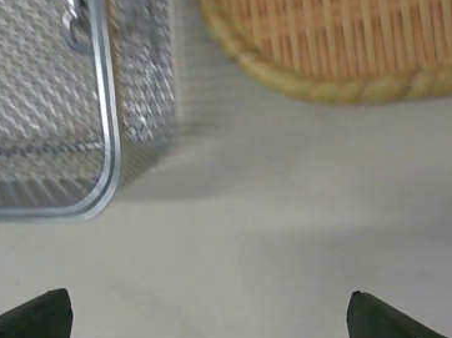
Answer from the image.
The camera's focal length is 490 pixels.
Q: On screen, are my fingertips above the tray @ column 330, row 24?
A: No.
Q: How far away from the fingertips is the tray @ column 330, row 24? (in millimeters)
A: Looks like 115 mm.
